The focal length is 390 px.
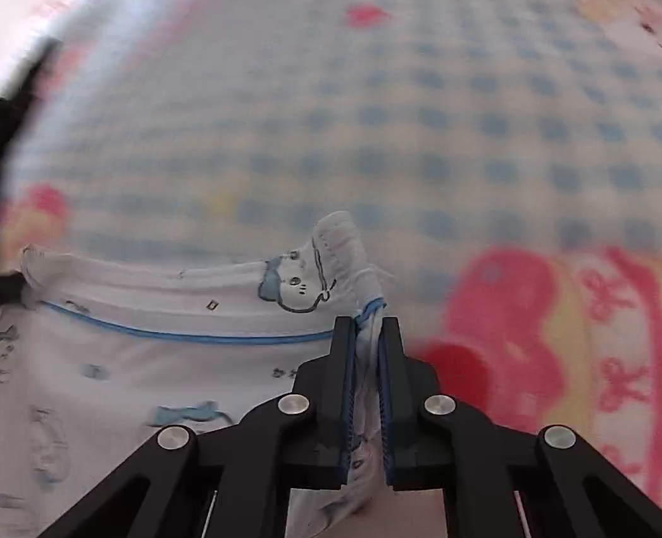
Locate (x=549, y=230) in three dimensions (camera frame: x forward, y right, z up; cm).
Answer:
(14.1, 8.9, 1.4)

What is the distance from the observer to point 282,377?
14.6 centimetres

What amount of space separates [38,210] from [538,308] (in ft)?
1.206

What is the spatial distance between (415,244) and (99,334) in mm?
163

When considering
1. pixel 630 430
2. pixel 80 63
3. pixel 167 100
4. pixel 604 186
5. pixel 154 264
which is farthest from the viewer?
pixel 80 63

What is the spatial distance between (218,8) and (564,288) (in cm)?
41.1

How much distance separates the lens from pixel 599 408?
0.351ft

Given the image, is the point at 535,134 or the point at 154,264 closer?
the point at 535,134

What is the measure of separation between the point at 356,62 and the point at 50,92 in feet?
1.631

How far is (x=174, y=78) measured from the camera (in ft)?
0.948

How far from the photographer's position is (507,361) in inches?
5.03

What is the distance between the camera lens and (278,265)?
0.170 metres

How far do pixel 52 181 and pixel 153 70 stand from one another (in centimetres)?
14.3

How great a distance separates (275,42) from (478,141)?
19.1cm

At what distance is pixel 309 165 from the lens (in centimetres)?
19.4

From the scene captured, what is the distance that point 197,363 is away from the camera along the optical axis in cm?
15.5

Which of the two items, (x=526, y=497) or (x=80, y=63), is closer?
(x=526, y=497)

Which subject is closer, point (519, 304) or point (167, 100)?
point (519, 304)

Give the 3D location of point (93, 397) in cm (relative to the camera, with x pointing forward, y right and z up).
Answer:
(15.8, -11.6, -6.5)

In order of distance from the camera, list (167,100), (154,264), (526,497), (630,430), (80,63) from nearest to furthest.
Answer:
(526,497), (630,430), (154,264), (167,100), (80,63)

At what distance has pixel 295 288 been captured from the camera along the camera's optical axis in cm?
16.0

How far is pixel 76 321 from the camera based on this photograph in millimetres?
185

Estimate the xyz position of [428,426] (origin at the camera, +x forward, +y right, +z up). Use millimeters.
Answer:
(74, 19, -33)
